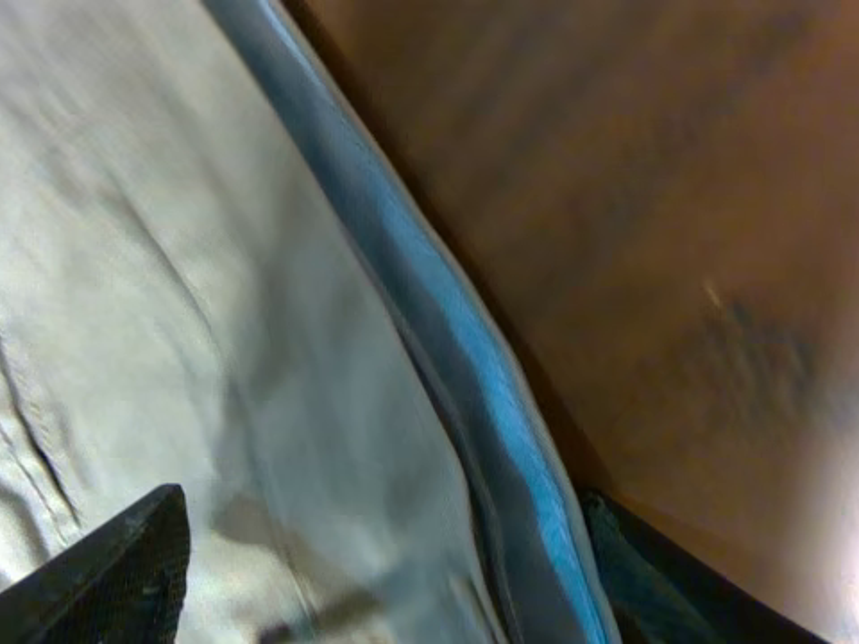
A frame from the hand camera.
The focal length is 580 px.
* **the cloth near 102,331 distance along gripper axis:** 1.9 inches
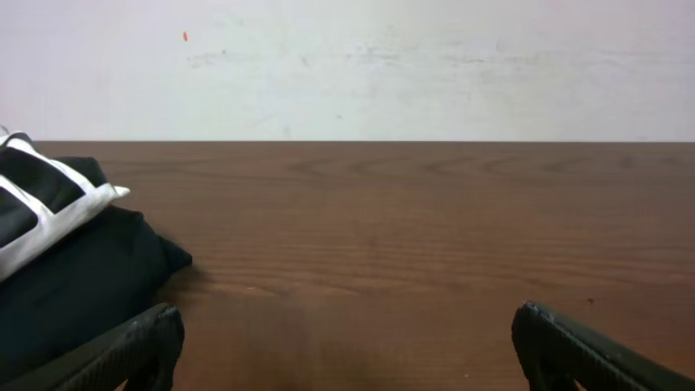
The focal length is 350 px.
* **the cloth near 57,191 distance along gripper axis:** 4.9 inches
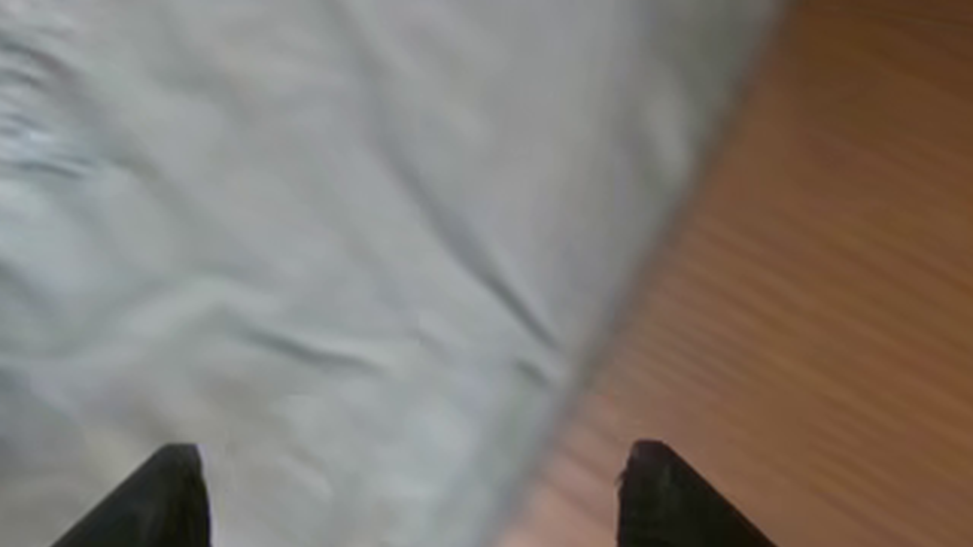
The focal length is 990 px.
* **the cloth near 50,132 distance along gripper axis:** 6.3 inches
